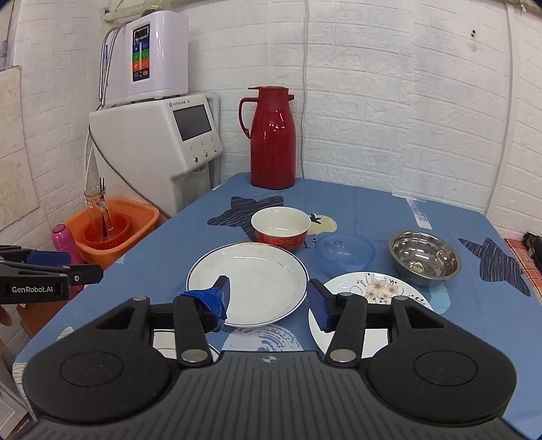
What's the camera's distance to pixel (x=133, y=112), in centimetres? 62.2
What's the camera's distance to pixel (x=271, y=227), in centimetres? 49.6
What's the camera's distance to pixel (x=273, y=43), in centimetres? 63.8
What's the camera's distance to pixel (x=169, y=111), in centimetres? 60.7
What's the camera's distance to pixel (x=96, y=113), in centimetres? 67.2
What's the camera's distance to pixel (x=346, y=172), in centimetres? 76.0
